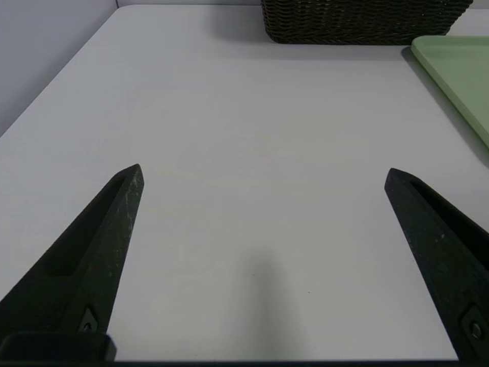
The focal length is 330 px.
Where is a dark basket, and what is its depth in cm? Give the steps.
Position in the image: (360, 23)
Edges: (264, 22), (454, 22)
Span in pixels = 454 - 264 = 190 px
Real span ≈ 24.0 cm
Distance = focal length * real span / span in pixels = 330 * 24.0 / 190 = 41.7 cm
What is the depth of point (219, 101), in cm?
33.2
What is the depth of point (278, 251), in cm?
20.6
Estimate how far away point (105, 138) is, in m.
0.288
